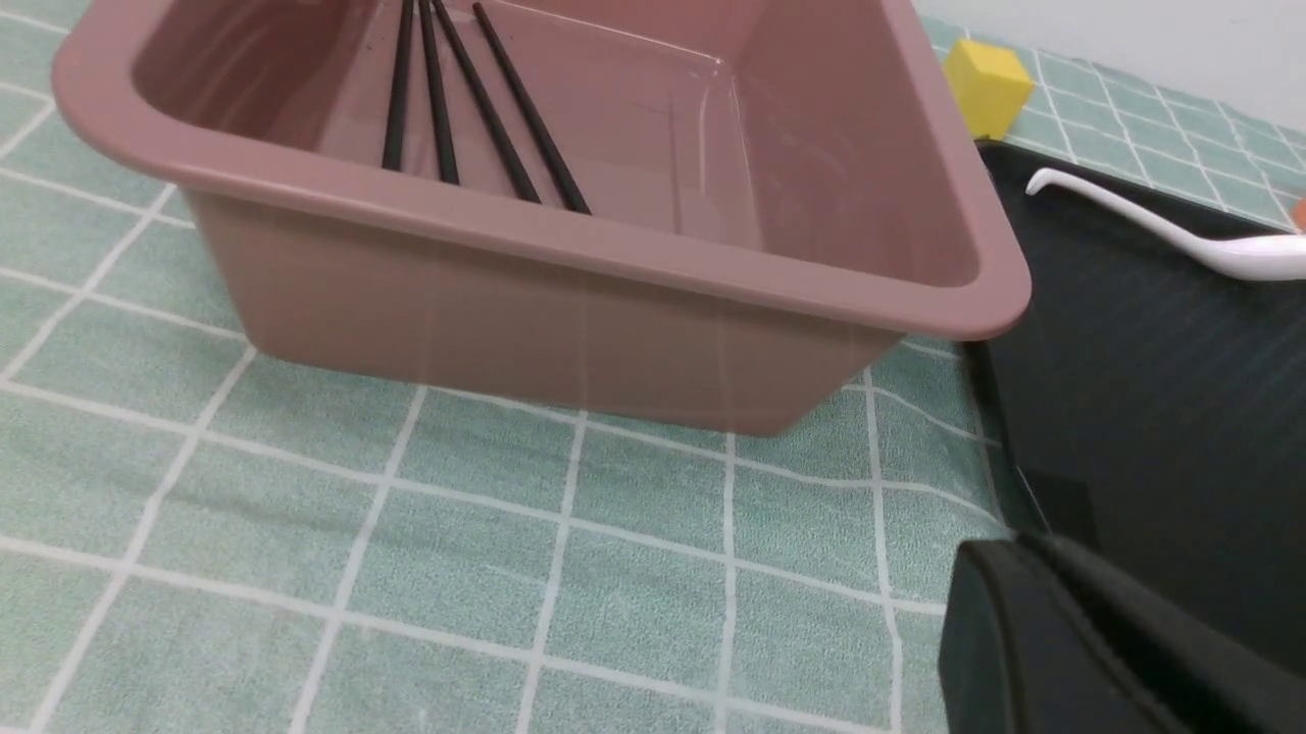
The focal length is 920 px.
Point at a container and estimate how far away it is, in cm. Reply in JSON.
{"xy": [611, 256], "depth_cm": 19.4}
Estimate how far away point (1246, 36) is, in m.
0.600
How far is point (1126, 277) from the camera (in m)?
0.423
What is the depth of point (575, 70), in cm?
41.2
